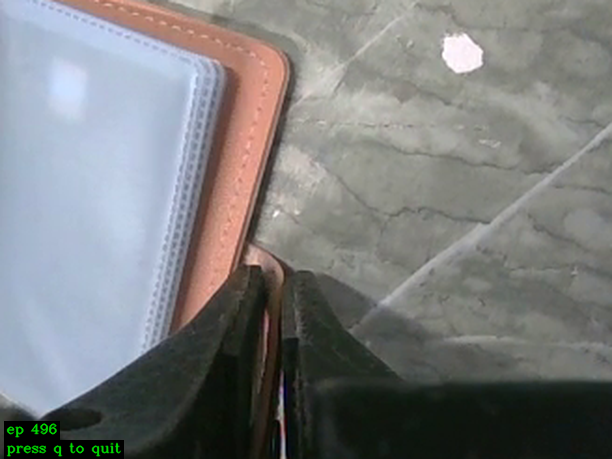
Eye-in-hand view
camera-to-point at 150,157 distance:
0.143 m.
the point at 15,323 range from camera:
0.170 m.
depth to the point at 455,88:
0.131 m.
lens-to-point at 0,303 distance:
0.170 m.
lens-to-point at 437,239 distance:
0.142 m.
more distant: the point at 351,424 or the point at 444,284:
The point at 444,284.
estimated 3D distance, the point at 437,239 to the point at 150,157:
0.058 m.
